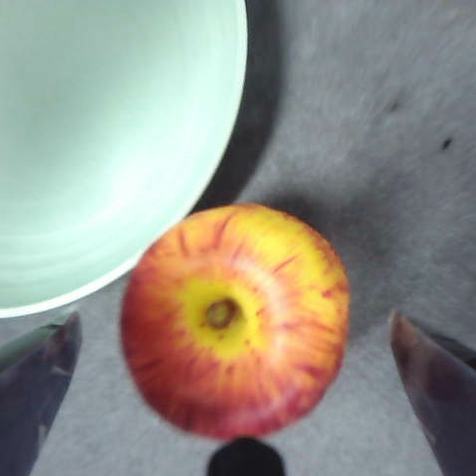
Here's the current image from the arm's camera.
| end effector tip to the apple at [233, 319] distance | 11 millimetres |
